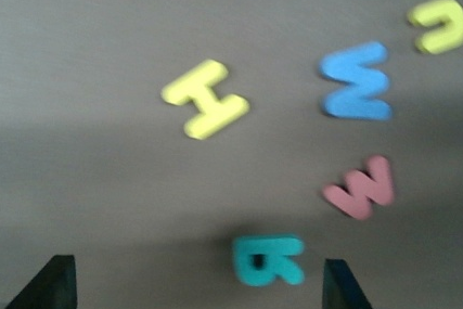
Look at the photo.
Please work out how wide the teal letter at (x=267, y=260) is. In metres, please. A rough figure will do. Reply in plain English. Just about 0.03 m.
